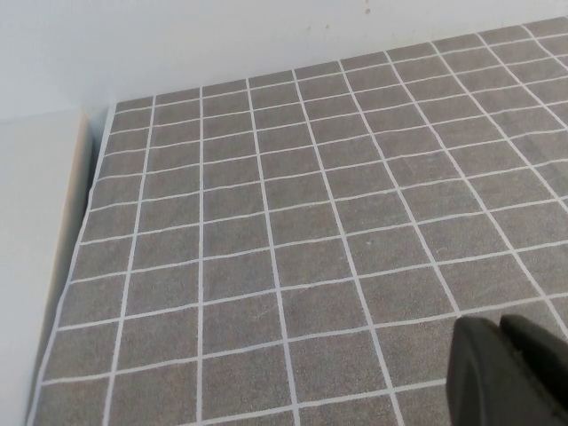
Input: The spot at x=140, y=143 or the pale raised ledge at pixel x=31, y=266, which one's closer?
Output: The pale raised ledge at pixel x=31, y=266
Input: Is the spot at x=185, y=30 in excess of 1000 mm from the lens?
Output: Nope
Input: Could you figure out which of the spot at x=431, y=46 and the spot at x=141, y=151 is farther away?
Output: The spot at x=431, y=46
Input: In the actual world, the spot at x=141, y=151 is how far from the pale raised ledge at pixel x=31, y=266?
Output: 161 mm
Input: Where along the depth axis is the spot at x=35, y=382, counting from the camera?
Output: 323 mm
Input: Which one is closer up, the spot at x=335, y=305 or the spot at x=402, y=196?
Output: The spot at x=335, y=305
Input: Checking: how far is the spot at x=185, y=30 from the spot at x=140, y=143?
Output: 138 mm
